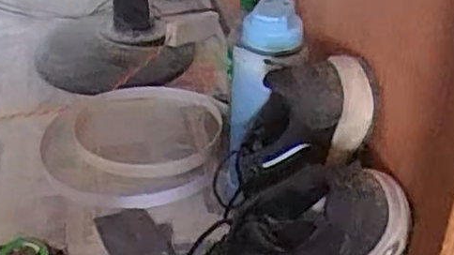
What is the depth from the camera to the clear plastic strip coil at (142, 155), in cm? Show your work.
Opposite edges: (39, 148), (218, 148)
Actual span parallel to the image plane ≈ 26.7 cm
Span in pixels = 218 - 39 = 179 px
Focal length ≈ 640 px
Depth = focal length * actual span / span in pixels = 640 * 26.7 / 179 = 95.5 cm
